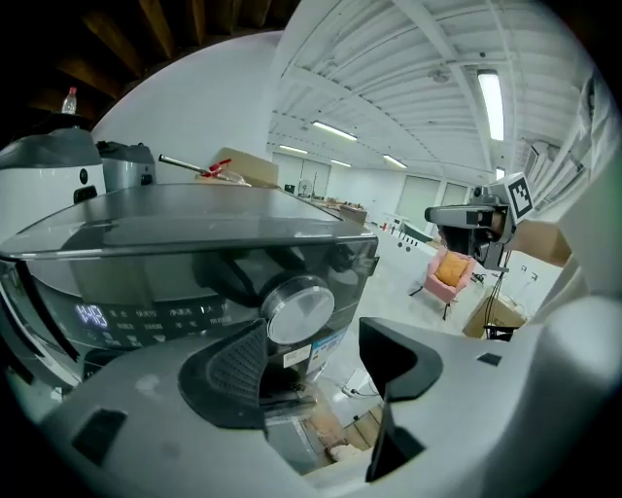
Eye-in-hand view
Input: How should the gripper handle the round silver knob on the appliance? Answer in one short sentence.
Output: Grip it gently around its rim and turn it slowly without pulling on it.
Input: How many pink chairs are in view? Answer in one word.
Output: One
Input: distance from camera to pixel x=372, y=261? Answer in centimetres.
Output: approx. 17.2 cm
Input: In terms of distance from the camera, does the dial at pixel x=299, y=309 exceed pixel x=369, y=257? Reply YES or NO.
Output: NO
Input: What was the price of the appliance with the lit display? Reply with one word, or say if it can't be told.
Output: Unknown
